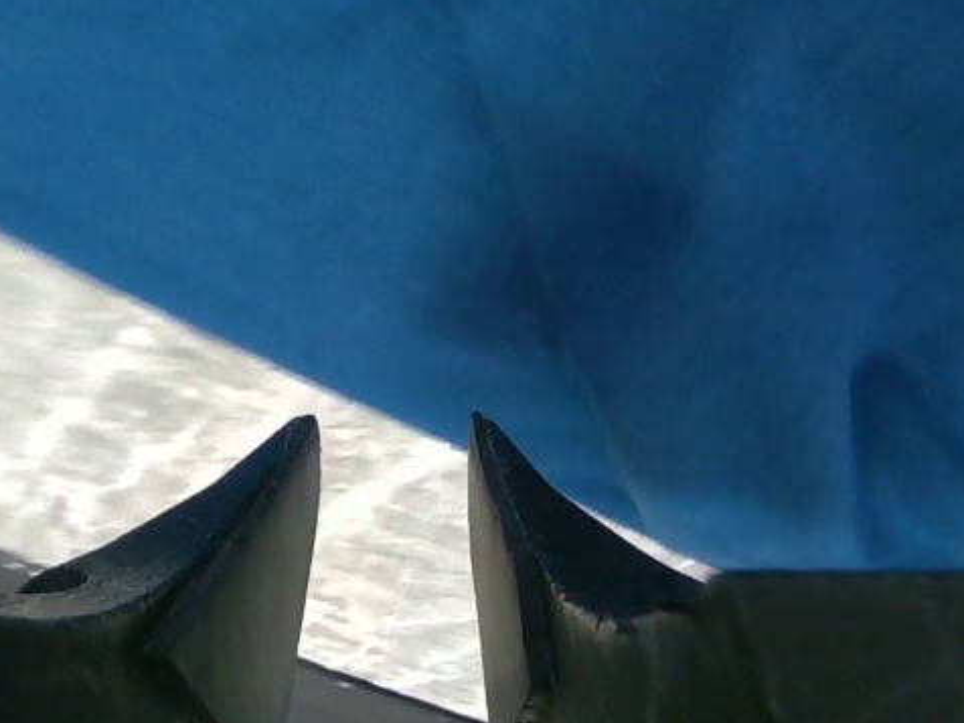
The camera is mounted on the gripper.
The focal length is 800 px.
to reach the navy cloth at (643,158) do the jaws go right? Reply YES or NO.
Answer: YES
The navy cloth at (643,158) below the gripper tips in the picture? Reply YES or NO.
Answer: NO
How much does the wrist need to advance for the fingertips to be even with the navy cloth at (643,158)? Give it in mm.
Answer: about 30 mm
